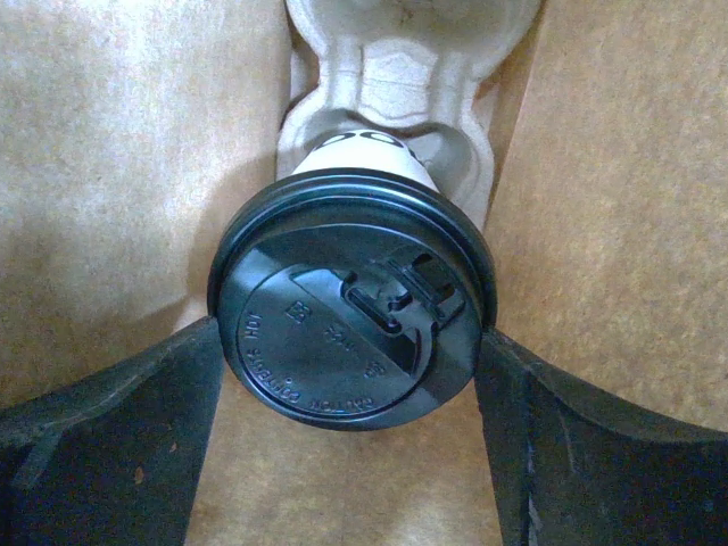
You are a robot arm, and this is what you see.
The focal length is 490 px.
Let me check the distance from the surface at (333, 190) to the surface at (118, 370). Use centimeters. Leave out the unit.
6.7
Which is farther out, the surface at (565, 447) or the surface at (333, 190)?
surface at (333, 190)
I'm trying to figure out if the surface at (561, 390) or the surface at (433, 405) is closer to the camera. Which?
surface at (561, 390)
